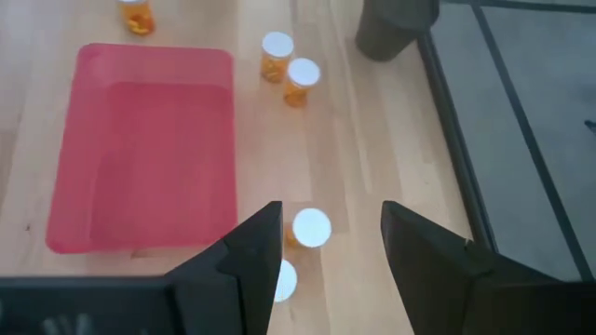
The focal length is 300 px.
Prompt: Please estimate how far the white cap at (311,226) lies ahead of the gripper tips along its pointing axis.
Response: Approx. 0.207 m

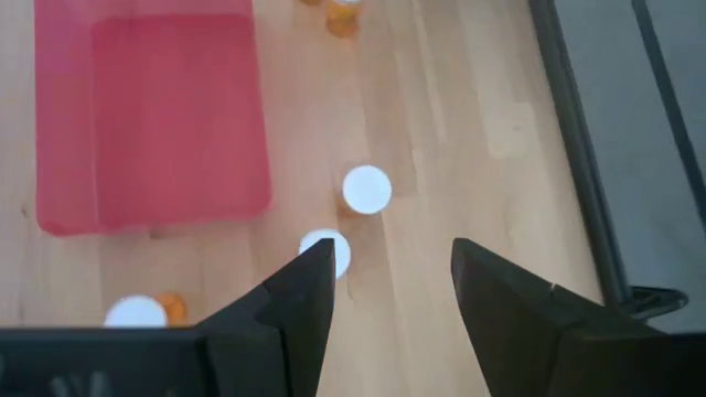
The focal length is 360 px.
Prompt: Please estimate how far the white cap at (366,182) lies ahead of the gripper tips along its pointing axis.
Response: Approx. 0.215 m

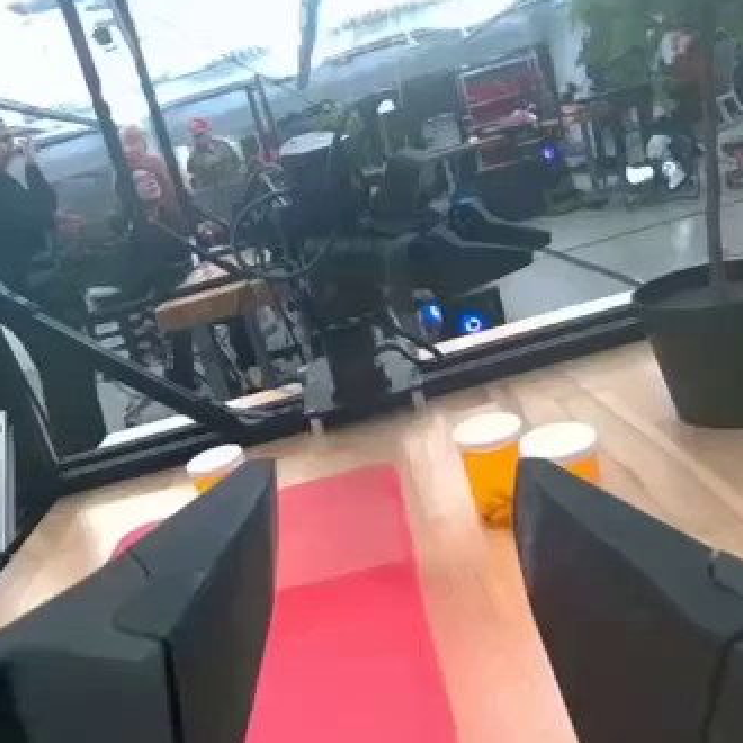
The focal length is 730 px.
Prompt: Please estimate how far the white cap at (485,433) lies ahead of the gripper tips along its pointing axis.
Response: Approx. 0.340 m

